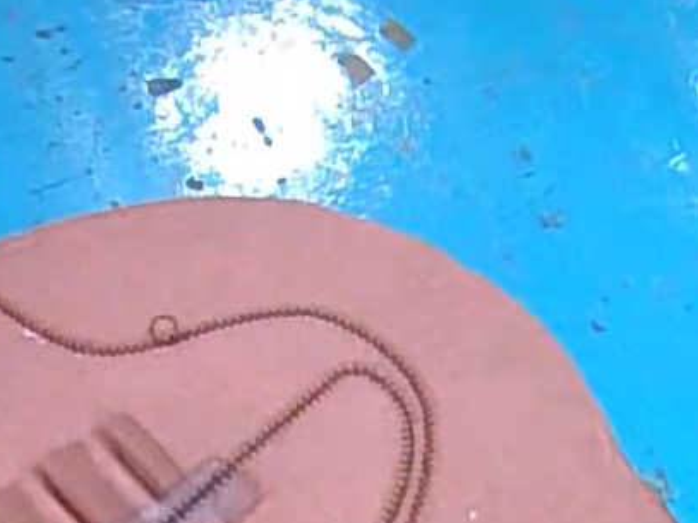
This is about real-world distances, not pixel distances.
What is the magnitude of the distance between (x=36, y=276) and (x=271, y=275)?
0.053 m

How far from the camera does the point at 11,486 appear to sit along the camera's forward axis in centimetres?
20.4

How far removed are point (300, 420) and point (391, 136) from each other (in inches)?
5.89

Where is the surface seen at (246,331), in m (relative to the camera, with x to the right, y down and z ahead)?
(-0.022, 0.015, 0.232)

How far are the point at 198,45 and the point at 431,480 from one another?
20.8cm

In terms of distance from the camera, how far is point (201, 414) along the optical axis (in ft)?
0.706

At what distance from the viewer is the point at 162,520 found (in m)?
0.200

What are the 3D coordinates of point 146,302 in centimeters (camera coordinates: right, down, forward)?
(-4.4, 0.9, 23.4)

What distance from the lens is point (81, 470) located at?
206 mm

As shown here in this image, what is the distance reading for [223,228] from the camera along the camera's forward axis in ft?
0.844

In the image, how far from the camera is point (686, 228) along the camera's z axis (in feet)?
1.056

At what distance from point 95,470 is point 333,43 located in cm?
20.7

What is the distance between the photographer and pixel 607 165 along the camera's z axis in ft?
1.104

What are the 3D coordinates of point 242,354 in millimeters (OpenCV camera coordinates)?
(-23, 19, 228)

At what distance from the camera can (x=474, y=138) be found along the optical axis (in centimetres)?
34.4

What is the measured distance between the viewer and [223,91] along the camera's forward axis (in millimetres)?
355

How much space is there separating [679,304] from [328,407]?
0.415 feet

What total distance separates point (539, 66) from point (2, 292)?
203 mm
